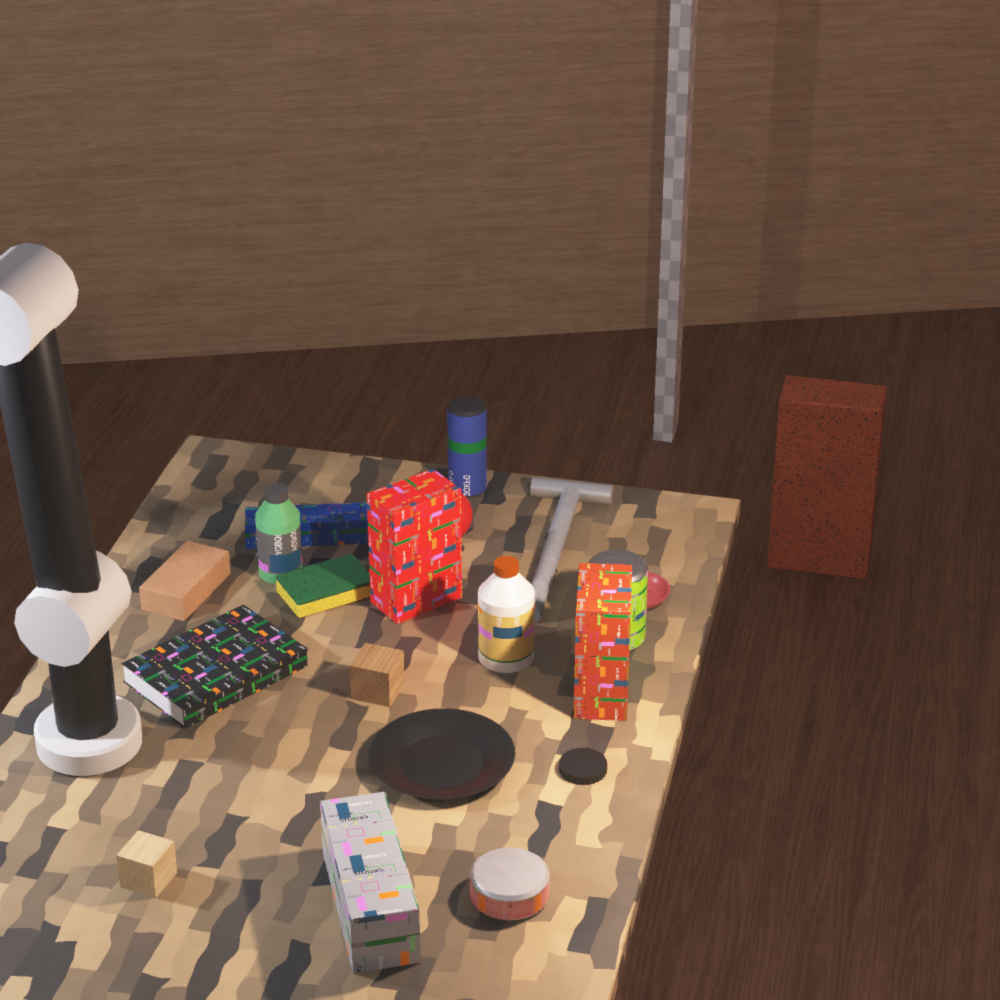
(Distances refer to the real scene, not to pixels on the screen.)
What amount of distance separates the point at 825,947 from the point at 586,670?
3.974ft

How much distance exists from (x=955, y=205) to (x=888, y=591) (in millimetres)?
1266

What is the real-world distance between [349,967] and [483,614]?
0.550 m

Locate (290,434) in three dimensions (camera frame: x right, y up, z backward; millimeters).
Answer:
(-458, 143, -5127)

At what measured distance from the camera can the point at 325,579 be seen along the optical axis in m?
2.986

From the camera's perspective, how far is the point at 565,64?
203.50 inches

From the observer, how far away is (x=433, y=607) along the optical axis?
9.748 ft

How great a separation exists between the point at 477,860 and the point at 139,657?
1.840 feet

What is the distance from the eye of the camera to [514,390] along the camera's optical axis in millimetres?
5293

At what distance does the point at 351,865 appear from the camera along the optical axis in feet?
8.022

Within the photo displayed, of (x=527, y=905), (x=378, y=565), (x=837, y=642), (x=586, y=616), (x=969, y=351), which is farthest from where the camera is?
(x=969, y=351)

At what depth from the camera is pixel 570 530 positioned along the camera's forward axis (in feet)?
10.268

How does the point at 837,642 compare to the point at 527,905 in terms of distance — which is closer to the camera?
the point at 527,905

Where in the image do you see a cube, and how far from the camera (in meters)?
(377,674), 2.779 meters

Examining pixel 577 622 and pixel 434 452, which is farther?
pixel 434 452

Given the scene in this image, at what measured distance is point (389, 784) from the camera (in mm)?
2650

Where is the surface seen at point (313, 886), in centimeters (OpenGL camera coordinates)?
(-20.1, -41.7, -252.8)

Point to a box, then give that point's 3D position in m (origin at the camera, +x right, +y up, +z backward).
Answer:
(602, 641), at (0.119, -0.164, -2.717)

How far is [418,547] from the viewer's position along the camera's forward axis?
290.8 centimetres
